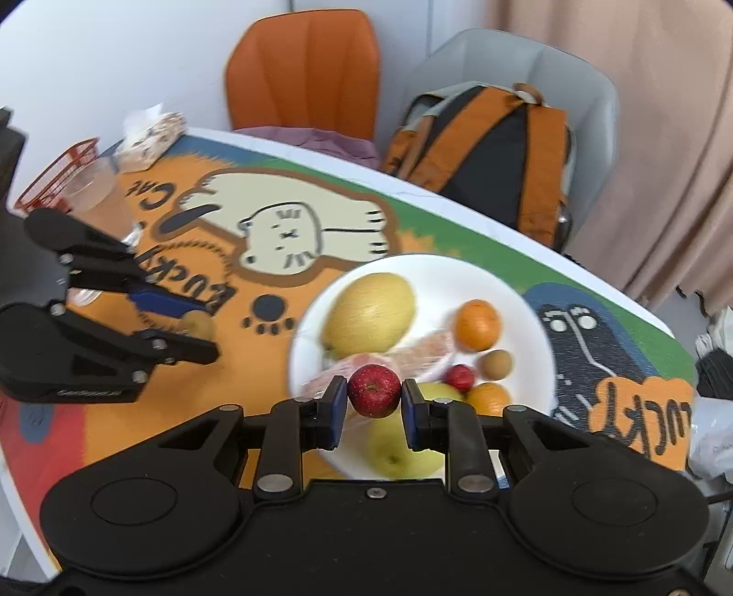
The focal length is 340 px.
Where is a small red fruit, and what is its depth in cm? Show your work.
Position in the image: (372, 389)
Opposite edges: (374, 364), (374, 417)
Apparent size = 417 - 364 = 53 px
True size: about 2.3 cm
Depth = focal length * true size / apparent size = 340 * 2.3 / 53 = 14.8 cm
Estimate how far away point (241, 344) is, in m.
0.304
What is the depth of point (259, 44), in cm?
76.9
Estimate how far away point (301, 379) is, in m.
0.247
